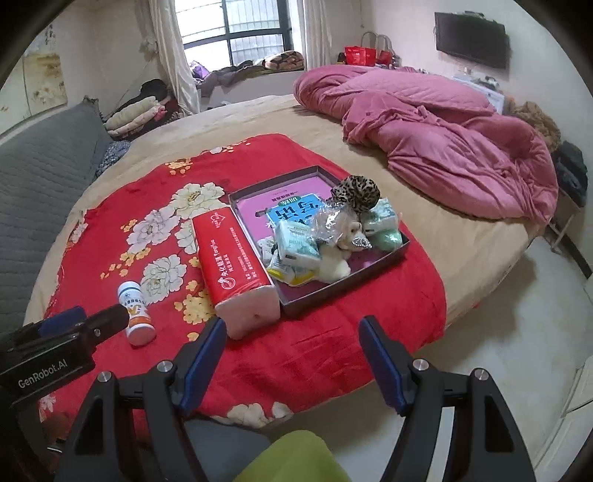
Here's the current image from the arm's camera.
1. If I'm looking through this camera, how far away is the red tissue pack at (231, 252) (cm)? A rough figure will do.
around 28 centimeters
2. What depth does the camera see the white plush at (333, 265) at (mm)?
around 303 millimeters
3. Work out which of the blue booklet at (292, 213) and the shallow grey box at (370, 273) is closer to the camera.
the shallow grey box
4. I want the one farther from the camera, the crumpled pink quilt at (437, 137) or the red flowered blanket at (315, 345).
the crumpled pink quilt
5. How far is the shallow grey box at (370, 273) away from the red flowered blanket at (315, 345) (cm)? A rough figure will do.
around 13 centimeters
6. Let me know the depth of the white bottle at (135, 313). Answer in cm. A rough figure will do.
around 28 centimeters
